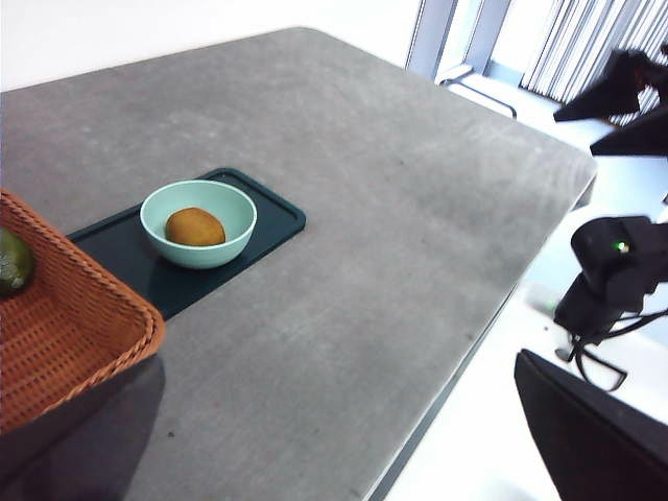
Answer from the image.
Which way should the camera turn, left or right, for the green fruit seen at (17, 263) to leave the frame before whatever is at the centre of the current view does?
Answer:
right
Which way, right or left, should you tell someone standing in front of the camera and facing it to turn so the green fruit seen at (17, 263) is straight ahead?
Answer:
right
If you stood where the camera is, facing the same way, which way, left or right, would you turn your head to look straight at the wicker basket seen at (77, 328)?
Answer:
left
